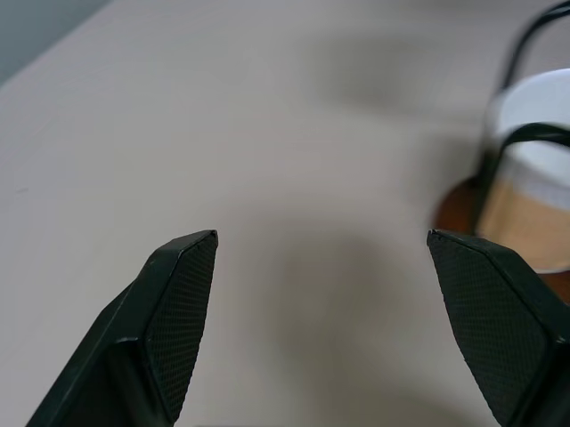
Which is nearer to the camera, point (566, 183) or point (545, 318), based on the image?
point (545, 318)

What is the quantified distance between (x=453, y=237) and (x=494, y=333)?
0.086 ft

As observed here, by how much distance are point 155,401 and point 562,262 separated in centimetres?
19.8

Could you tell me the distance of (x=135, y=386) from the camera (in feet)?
0.198

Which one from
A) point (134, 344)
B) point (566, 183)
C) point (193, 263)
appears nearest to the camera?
point (134, 344)

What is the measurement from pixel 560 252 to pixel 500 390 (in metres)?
0.135

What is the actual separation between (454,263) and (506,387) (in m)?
0.030

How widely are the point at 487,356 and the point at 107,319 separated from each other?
3.02 inches

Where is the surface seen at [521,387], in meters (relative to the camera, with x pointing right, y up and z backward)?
(0.044, -0.032, -0.064)

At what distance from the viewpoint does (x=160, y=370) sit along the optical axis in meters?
0.063

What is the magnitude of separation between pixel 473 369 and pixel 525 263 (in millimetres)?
27

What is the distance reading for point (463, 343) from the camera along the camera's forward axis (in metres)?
0.084

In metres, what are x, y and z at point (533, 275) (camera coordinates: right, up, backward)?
(0.049, -0.012, -0.068)

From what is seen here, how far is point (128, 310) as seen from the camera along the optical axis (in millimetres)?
64

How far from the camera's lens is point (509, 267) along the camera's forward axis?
71 mm

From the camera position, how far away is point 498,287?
70mm

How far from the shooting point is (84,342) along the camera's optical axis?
0.196 ft

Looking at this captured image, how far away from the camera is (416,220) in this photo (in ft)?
0.727

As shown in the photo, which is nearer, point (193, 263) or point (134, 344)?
point (134, 344)

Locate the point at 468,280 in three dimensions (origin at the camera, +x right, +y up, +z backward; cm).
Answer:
(4.3, -1.6, -8.2)

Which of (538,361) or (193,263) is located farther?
(193,263)

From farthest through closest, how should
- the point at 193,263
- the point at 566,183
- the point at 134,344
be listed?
the point at 566,183, the point at 193,263, the point at 134,344

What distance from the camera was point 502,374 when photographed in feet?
0.226
